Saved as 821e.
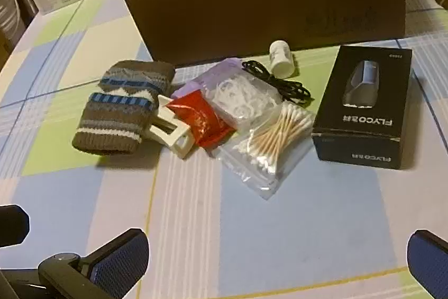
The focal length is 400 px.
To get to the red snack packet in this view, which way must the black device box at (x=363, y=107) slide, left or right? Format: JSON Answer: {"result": "left"}
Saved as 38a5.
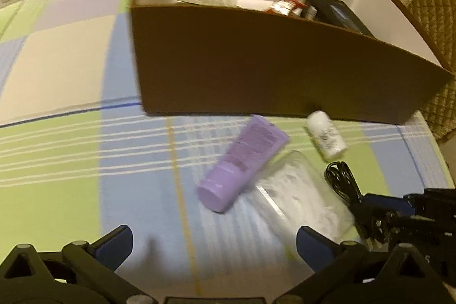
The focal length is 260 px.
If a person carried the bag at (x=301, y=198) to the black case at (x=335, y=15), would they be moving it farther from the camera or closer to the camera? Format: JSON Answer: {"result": "farther"}
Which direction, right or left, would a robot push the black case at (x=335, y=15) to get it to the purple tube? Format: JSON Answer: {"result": "left"}
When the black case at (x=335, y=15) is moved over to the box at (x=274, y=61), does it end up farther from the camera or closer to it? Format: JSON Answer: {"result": "closer"}
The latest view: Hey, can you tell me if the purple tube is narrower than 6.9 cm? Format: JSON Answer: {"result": true}
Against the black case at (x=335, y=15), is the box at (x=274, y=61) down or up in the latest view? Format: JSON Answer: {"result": "down"}
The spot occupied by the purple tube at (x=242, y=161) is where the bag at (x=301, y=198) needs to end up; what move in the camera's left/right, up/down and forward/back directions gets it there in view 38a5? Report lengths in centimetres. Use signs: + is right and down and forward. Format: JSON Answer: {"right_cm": -4.7, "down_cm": -3.0, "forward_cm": 0.8}
